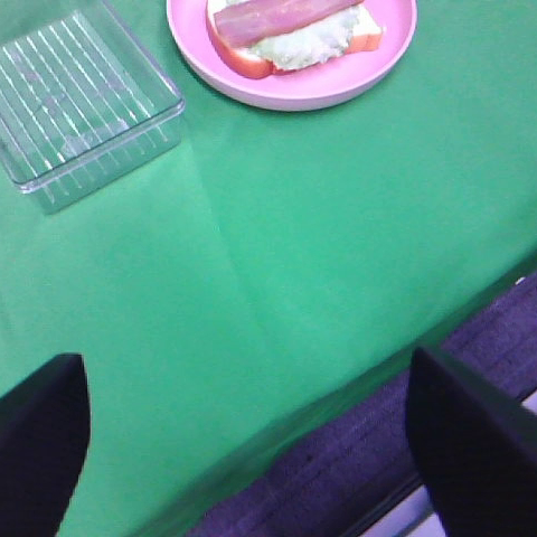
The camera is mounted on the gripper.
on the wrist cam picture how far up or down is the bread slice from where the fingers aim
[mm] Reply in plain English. In the end effector frame, the vertical misalignment between the approach axis and the bread slice is 52 mm up.
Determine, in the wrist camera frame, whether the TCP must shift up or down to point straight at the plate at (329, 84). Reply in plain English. To be aimed dead at the plate, I should move in my camera view up.
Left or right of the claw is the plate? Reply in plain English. To line up with the plate, the gripper must shift right.
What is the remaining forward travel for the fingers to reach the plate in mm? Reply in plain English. The forward distance from the fingertips along the gripper's pointing direction to the plate is 379 mm.
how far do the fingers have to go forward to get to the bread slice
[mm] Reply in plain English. In the gripper's forward direction, the gap from the tips to the bread slice measures 380 mm.
